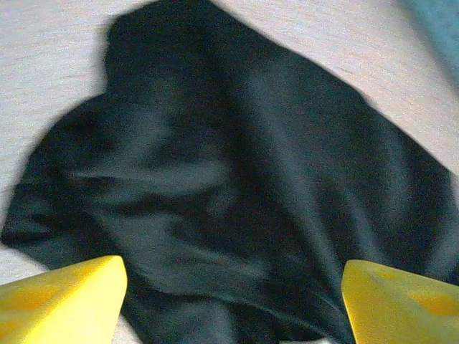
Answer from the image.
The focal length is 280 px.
(1) For the cloth at column 226, row 166, what's the left/right correction for the gripper? Use meters.
Solution: left: 0.005
(2) Is the cloth at column 226, row 166 still farther away than 0.18 m along the line the tool tip is pointing? Yes or no?
Solution: No.
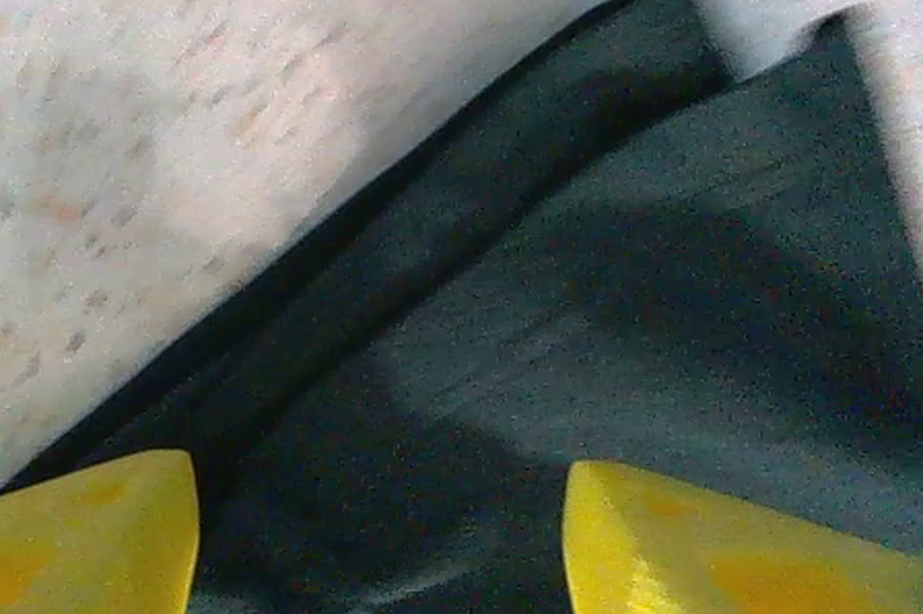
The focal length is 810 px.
(3) For the dark cloth at column 641, row 260, what's the left/right correction for the gripper? Use meters.
Solution: right: 0.047
(4) Is the dark cloth at column 641, row 260 still farther away than 0.14 m along the line the tool tip is pointing? Yes or no?
Solution: No.
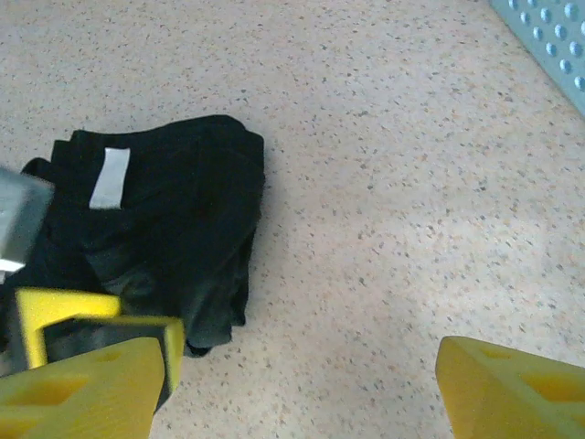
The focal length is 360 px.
(5) For the small white label at column 106, row 197, what's the left/right correction for the gripper? Use meters.
Solution: left: 0.138
(6) Is the small white label at column 106, row 197 still farther away than 0.39 m along the line the tool tip is pointing? Yes or no?
Solution: No.
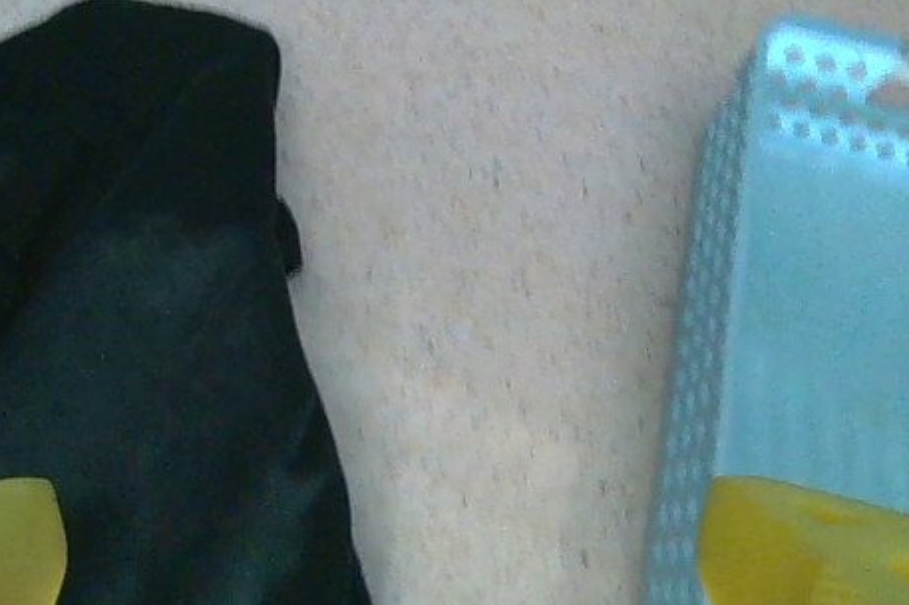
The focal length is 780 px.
(7) For the cloth at column 8, row 269, what's the left/right correction for the gripper? Use meters.
Solution: left: 0.143
(8) Is the cloth at column 8, row 269 still farther away than 0.088 m along the line the tool tip is pointing? Yes or no?
Solution: Yes.
